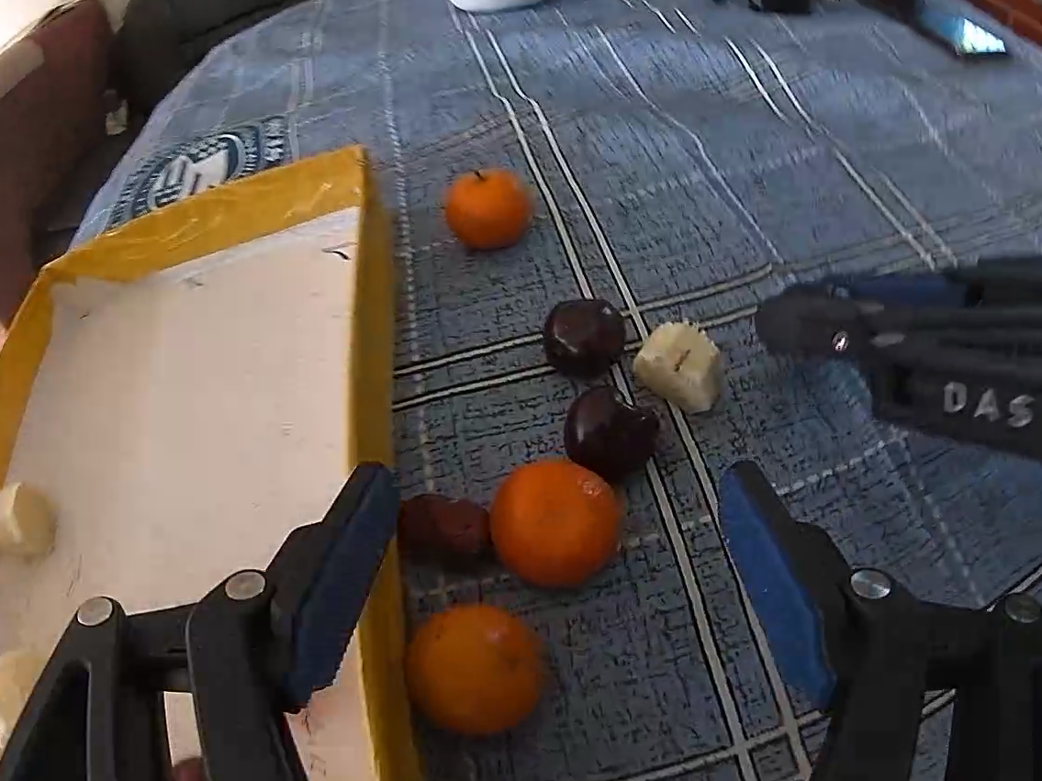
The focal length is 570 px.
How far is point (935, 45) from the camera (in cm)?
35.9
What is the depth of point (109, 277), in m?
0.254
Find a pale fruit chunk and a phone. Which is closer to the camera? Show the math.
Pale fruit chunk: pixel (681, 366), depth ≈ 17.0 cm
Phone: pixel (966, 33), depth ≈ 36.3 cm
Depths: 17.0 < 36.3
Closer to the camera: pale fruit chunk
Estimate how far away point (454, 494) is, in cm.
17.6
